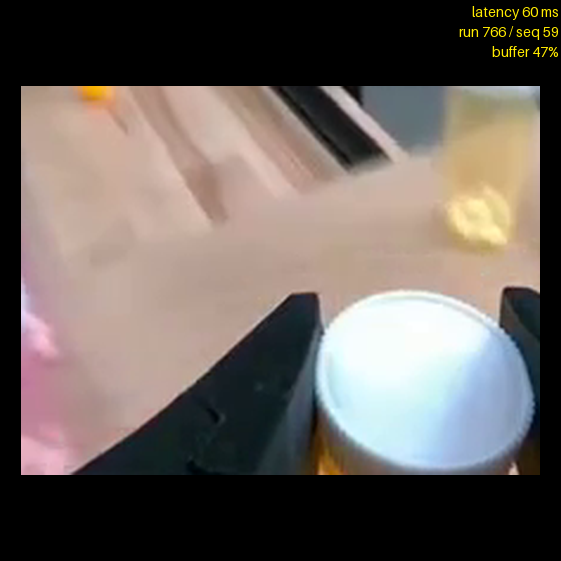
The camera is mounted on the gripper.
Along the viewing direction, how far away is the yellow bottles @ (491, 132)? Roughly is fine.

20 centimetres

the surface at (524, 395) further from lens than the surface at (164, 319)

Nope

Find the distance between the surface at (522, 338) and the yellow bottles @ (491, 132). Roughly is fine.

12 centimetres

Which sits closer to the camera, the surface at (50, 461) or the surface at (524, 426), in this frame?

The surface at (524, 426)

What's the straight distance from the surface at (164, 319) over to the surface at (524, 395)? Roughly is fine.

14 centimetres

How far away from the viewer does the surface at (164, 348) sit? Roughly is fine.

21 centimetres

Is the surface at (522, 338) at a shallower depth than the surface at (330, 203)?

Yep

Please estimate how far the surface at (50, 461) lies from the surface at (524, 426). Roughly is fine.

13 centimetres

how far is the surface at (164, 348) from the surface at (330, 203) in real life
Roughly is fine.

7 centimetres

